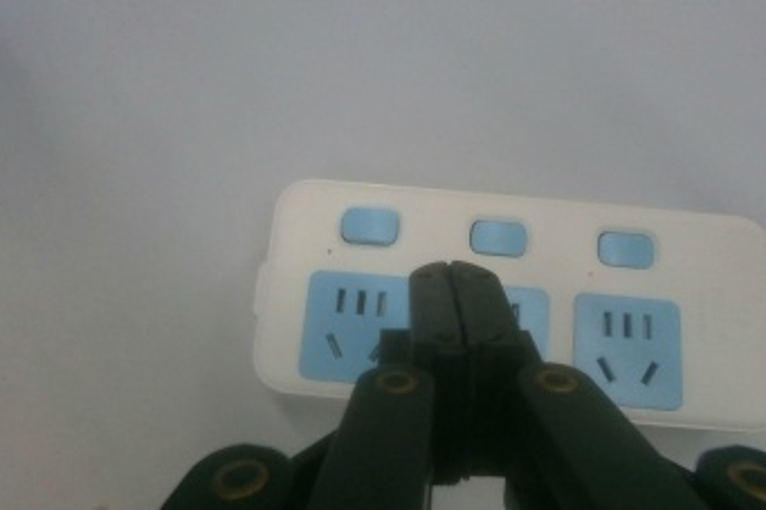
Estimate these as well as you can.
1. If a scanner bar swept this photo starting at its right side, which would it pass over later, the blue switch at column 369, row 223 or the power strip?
the blue switch
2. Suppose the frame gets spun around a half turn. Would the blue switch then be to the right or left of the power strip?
right
